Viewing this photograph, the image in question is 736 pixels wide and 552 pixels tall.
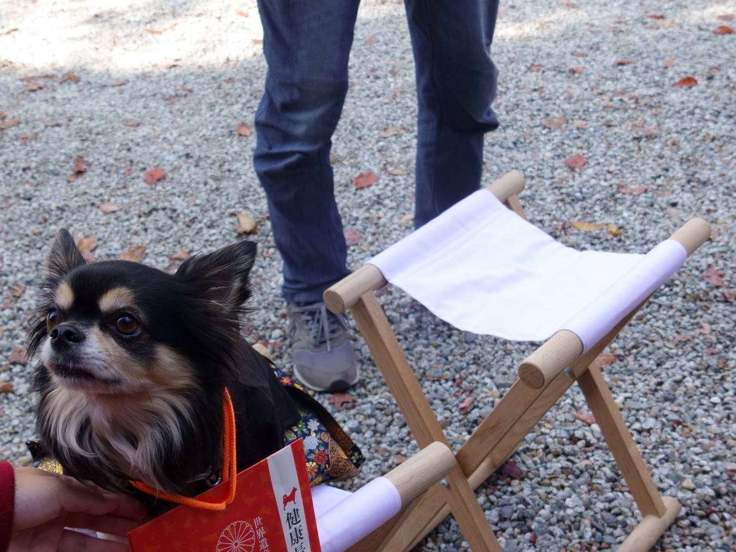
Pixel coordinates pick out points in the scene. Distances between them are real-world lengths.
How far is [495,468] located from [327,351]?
2.06ft

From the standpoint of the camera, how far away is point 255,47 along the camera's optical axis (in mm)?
5177

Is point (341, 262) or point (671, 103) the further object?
point (671, 103)

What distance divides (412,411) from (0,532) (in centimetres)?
98

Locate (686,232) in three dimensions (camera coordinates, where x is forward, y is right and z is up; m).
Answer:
(2.02, 0.66, 0.09)

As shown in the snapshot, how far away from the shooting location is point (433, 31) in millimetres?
2588

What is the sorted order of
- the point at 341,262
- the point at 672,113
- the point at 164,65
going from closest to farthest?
1. the point at 341,262
2. the point at 672,113
3. the point at 164,65

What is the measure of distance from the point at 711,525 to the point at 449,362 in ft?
2.99

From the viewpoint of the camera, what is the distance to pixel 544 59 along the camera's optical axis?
4.91 m

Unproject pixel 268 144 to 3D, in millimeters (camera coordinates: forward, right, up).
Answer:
(2554, -271, 355)

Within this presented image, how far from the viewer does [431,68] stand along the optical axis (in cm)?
269

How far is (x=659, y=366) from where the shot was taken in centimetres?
282

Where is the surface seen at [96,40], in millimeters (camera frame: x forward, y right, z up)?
(5452, -1583, 1364)

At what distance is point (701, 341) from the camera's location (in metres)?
2.91

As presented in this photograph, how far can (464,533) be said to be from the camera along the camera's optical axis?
1853 mm

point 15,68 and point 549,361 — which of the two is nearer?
point 549,361

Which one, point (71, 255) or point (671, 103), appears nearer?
point (71, 255)

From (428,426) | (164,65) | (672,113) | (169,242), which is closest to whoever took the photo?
(428,426)

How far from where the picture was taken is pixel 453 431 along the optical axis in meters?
2.66

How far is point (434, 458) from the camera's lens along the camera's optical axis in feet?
4.68

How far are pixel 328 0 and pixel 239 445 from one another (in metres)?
1.22

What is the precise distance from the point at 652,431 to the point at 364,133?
2.15 m

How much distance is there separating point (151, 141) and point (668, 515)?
2.93 meters
